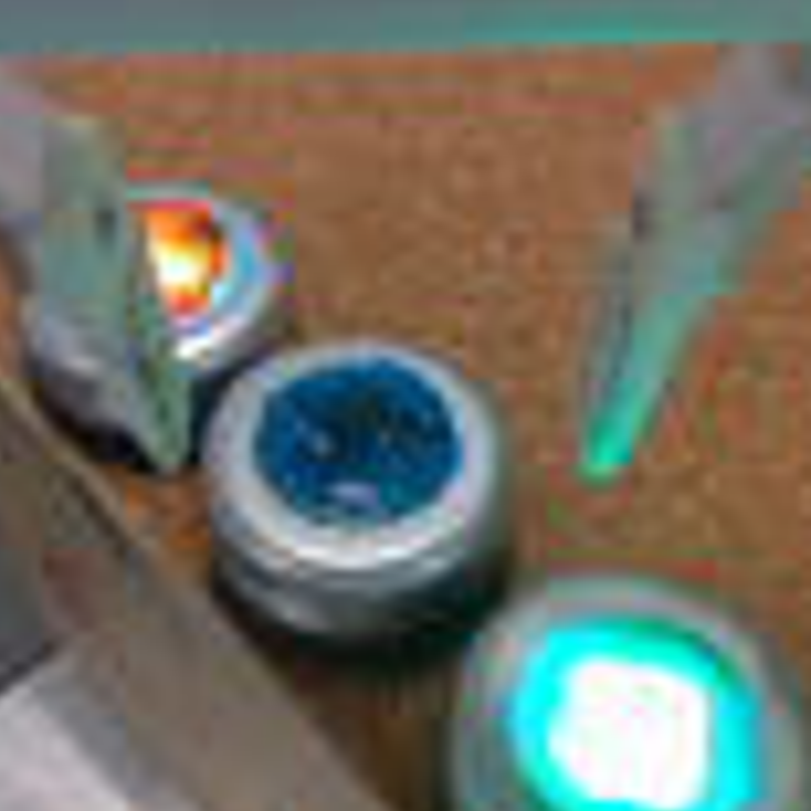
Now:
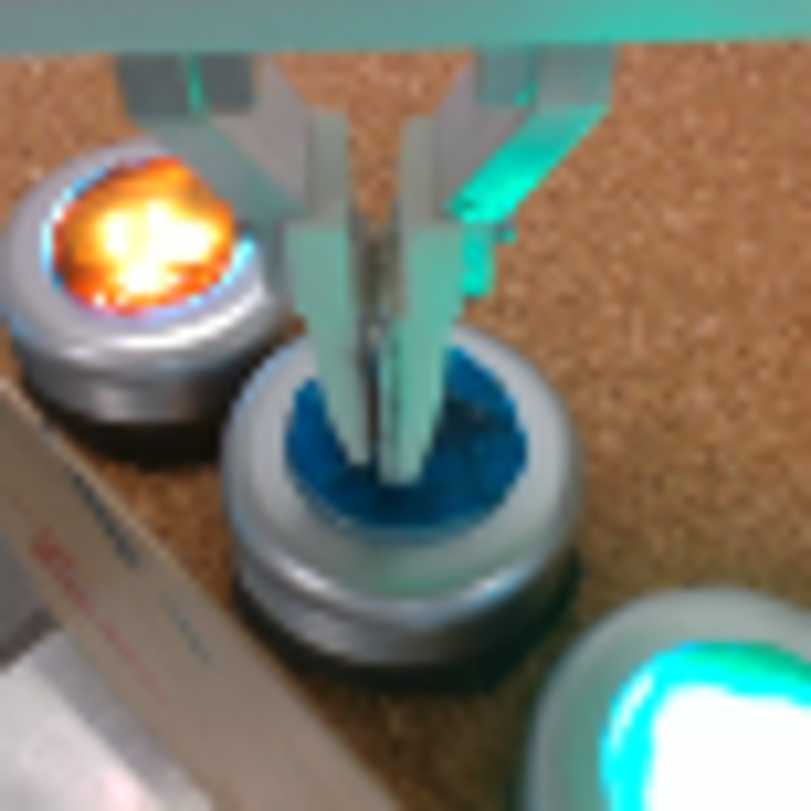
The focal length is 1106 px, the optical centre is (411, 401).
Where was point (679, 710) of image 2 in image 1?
[575, 668]
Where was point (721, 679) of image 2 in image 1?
[612, 643]
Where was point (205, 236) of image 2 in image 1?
[194, 266]
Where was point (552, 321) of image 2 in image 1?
[503, 351]
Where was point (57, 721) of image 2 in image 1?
[55, 739]
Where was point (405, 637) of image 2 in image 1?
[353, 610]
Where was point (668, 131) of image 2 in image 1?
[615, 187]
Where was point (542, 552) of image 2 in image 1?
[472, 540]
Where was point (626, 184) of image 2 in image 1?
[575, 233]
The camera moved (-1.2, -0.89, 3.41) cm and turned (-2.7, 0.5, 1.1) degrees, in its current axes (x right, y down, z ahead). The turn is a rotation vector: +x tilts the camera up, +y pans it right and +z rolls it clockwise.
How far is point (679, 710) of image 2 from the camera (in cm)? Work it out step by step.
In image 1: (575, 668)
Lens distortion: small
Corrected for the turn = (575, 668) rotated by (2.7, -0.5, -1.1) degrees = (568, 610)
Disparity in x = 568 - 679 = -111 px
Pixels from centre = 568 - 411 = 157 px
Depth = (focal length * move right - pixels from centre * move ahead) / disparity = (1106 * (-1.2) - 157 * 3.41) / (-111) = (-1327.2 - 535.37) / (-111) = -1862.57 / (-111) = 16.8 cm
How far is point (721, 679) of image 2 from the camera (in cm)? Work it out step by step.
In image 1: (612, 643)
Lens distortion: small
Corrected for the turn = (612, 643) rotated by (2.7, -0.5, -1.1) degrees = (604, 585)
Disparity in x = 604 - 721 = -117 px
Pixels from centre = 604 - 411 = 193 px
Depth = (focal length * move right - pixels from centre * move ahead) / disparity = (1106 * (-1.2) - 193 * 3.41) / (-117) = (-1327.2 - 658.13) / (-117) = -1985.33 / (-117) = 17.0 cm
